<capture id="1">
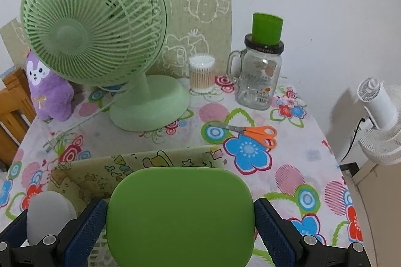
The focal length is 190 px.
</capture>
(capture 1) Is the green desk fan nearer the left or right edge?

Left

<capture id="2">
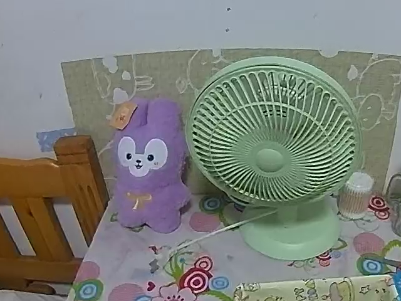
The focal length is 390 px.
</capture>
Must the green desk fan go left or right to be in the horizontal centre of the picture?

Left

